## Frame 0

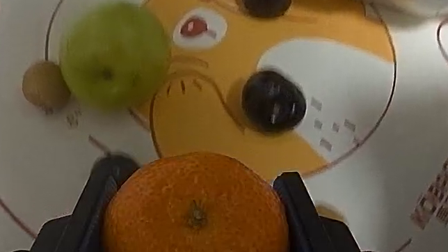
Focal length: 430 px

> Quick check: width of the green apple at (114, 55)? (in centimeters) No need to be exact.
5
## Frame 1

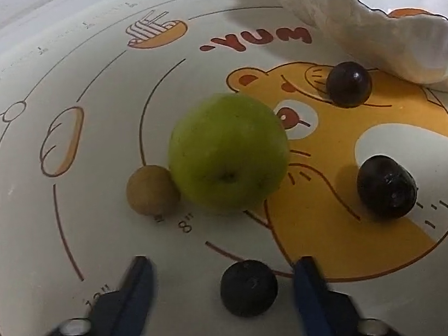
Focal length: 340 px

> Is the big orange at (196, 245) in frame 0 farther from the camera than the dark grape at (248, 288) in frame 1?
No.
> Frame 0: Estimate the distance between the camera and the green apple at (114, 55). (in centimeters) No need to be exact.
17
